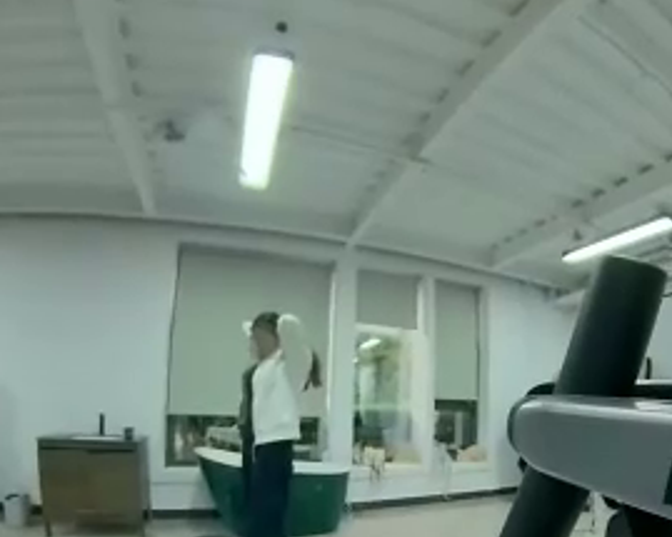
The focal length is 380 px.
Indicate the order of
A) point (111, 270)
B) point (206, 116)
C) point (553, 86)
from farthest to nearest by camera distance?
point (111, 270)
point (206, 116)
point (553, 86)

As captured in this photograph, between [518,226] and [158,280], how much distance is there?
11.569 feet

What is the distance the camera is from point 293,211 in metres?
3.780

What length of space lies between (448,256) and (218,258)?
2.407m

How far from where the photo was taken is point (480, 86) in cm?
193.8

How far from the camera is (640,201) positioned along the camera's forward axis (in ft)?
8.339

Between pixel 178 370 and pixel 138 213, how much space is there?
4.795ft

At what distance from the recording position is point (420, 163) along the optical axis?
254.2 cm

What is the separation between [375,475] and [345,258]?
227.1 centimetres

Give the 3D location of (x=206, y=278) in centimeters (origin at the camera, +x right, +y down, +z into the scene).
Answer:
(-125.5, 6.4, 369.8)

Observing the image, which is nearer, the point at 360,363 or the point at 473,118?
the point at 473,118

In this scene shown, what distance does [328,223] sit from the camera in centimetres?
385.4

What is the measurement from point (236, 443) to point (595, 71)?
3925mm

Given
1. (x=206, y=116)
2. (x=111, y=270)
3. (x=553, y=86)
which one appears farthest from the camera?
(x=111, y=270)

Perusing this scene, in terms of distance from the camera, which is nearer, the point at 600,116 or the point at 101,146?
the point at 600,116

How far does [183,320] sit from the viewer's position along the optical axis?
3504mm

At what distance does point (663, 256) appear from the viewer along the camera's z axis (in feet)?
10.730

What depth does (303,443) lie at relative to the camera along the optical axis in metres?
3.404

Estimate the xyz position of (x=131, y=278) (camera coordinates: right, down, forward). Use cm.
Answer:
(-189.7, 1.8, 343.4)

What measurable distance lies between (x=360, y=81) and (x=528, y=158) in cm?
137.2

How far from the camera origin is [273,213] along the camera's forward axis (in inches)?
146.07

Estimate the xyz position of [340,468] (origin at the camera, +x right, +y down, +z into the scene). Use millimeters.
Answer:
(11, 1591, 2754)

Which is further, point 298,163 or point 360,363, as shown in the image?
point 360,363
